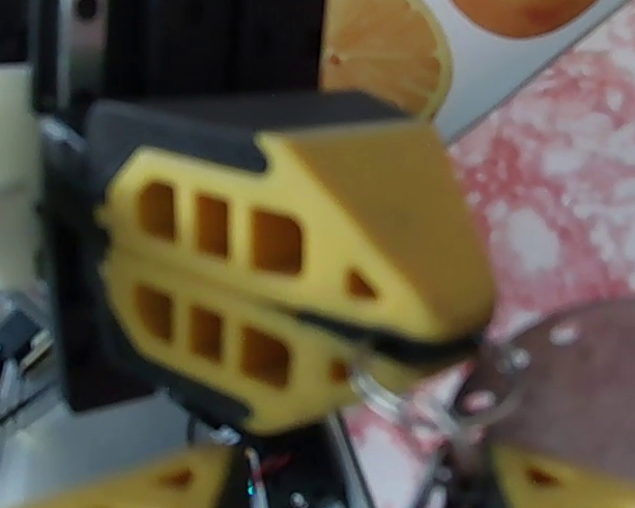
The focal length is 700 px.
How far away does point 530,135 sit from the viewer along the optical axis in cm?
66.4

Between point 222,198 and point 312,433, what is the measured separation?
0.49m

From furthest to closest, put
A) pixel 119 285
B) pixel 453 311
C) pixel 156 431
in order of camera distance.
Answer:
pixel 156 431
pixel 119 285
pixel 453 311

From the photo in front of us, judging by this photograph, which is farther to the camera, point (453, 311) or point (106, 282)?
point (106, 282)

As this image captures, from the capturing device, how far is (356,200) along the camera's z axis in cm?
9.6

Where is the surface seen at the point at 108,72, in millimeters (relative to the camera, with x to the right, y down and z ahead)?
(-45, -37, 139)

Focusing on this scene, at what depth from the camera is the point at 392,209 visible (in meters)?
0.10

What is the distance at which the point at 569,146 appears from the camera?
0.61 meters

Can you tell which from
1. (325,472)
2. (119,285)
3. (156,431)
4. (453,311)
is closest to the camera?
(453,311)

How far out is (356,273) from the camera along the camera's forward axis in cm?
9.7

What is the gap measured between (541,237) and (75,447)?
614mm

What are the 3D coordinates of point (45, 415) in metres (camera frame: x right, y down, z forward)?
(-0.392, 0.245, 0.922)

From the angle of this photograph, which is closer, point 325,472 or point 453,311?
point 453,311

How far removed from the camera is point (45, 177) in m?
0.13

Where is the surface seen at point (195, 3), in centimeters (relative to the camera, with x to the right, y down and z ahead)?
(-2.7, -5.2, 13.9)

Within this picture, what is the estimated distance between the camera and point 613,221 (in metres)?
0.52

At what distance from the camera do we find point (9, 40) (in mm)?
180

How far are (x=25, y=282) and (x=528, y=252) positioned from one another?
0.48m

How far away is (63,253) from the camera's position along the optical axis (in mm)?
138

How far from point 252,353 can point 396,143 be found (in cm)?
4.0

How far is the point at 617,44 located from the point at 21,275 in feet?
2.23

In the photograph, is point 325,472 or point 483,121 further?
point 483,121
